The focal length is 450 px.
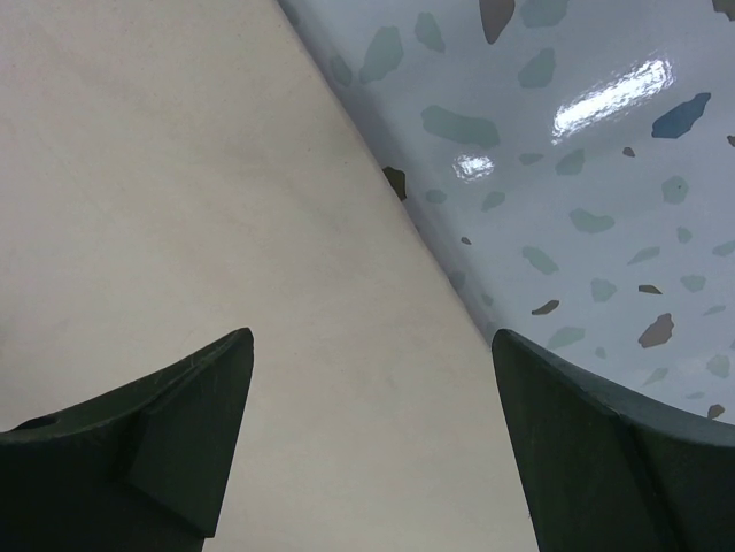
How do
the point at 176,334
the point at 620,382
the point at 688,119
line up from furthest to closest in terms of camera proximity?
the point at 176,334 → the point at 620,382 → the point at 688,119

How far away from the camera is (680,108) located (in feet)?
0.520

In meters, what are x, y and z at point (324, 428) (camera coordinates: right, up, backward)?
(-0.036, -0.100, -0.310)

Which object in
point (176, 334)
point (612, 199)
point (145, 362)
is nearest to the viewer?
point (612, 199)

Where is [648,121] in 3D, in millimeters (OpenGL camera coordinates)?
(99, 59, -163)

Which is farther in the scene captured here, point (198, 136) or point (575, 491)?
point (198, 136)

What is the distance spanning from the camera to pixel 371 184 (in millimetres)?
193

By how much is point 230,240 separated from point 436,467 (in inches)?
8.16

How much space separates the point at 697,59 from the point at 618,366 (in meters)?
0.146

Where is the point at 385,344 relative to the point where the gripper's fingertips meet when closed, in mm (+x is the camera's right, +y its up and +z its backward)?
(6, -16, -101)

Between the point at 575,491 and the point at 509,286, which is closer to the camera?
the point at 575,491

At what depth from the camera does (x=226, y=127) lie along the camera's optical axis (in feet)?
0.628

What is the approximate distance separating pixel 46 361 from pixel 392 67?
325mm

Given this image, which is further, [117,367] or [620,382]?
[117,367]

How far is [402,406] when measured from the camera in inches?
11.03

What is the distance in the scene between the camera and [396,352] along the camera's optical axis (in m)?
0.252

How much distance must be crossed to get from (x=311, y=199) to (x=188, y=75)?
7.0 centimetres

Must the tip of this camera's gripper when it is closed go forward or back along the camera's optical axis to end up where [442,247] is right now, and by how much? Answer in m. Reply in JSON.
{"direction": "forward", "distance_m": 0.062}

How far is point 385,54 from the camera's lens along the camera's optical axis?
6.56 inches

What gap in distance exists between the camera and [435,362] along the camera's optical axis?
0.252m

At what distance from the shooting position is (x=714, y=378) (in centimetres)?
22.6

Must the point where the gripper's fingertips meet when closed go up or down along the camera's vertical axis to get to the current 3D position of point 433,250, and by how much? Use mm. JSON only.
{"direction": "up", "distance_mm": 33}

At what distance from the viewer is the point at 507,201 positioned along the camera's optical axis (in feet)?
0.630

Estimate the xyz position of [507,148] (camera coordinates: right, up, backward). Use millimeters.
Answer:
(52, 53, -179)

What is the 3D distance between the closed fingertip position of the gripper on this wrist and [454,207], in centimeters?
7.9

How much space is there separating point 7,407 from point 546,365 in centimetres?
45.5

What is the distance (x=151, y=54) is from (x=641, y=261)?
8.77 inches
